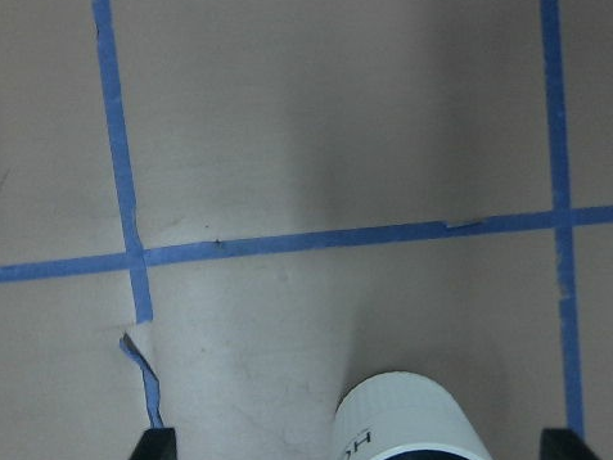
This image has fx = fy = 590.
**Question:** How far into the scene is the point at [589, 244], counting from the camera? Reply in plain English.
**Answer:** Measured from the camera, the point at [589, 244] is 31.7 cm away.

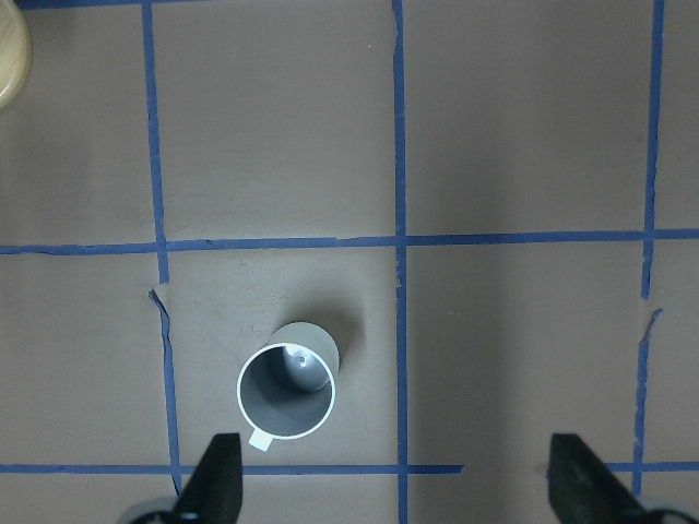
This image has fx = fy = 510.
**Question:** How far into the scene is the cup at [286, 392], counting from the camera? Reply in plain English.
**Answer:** Measured from the camera, the cup at [286, 392] is 50.8 cm away.

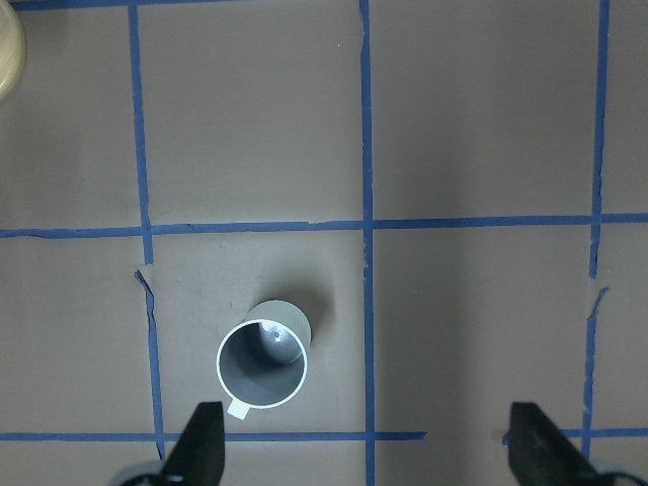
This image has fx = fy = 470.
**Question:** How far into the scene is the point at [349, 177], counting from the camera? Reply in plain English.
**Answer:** Measured from the camera, the point at [349, 177] is 49.7 cm away.

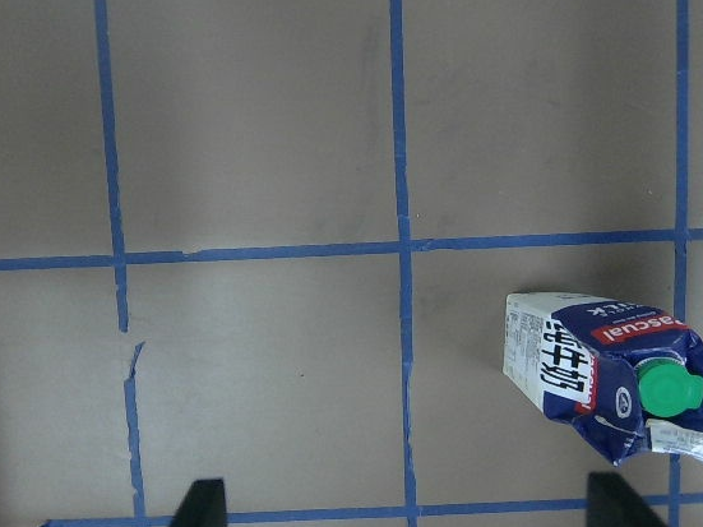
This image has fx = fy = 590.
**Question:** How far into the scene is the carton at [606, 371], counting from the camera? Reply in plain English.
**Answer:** Measured from the camera, the carton at [606, 371] is 34.7 cm away.

